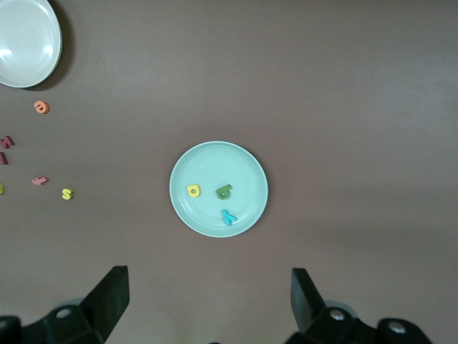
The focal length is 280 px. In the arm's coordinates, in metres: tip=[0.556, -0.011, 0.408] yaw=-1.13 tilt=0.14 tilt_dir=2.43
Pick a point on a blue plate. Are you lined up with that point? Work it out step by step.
Blue plate: at (220, 211)
Where the gripper would land: (248, 168)
Offset right in the image ~ -0.060 m
Offset up in the image ~ -0.091 m
Image right, in the arm's axes = (cos(yaw), sin(yaw)) = (cos(-1.13), sin(-1.13)) = (0.427, -0.904)
Image up, in the arm's axes = (-sin(yaw), cos(yaw)) = (0.904, 0.427)
Move = offset right * image right + offset up * image up = -0.060 * (0.427, -0.904) + (-0.091) * (0.904, 0.427) = (-0.108, 0.015) m
Goal = tip + move = (0.556, -0.011) + (-0.108, 0.015) = (0.448, 0.004) m
Distance to move = sqrt((-0.108)**2 + 0.015**2) = 0.109 m
Lined up (within 0.02 m)? 0.109 >= 0.02, so no
